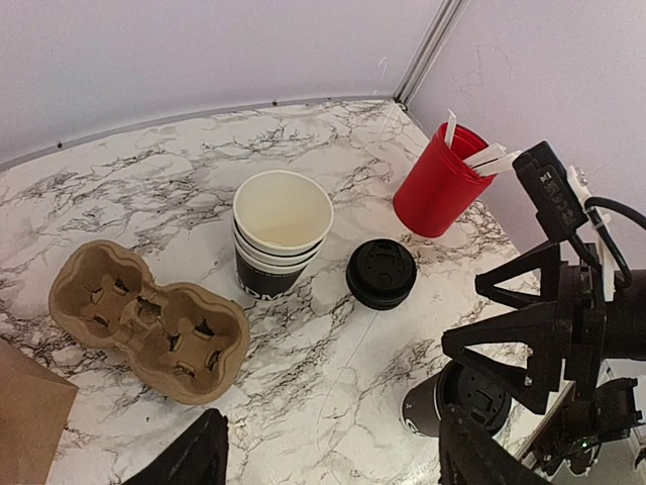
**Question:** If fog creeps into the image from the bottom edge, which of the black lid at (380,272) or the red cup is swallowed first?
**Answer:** the black lid

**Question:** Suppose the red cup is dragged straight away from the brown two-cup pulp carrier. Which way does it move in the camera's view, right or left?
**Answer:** right

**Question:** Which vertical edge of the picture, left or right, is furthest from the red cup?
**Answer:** left

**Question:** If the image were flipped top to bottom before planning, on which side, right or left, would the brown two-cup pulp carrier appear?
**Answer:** left

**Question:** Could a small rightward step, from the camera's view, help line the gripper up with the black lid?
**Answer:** yes

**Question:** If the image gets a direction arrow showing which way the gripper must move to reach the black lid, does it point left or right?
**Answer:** right

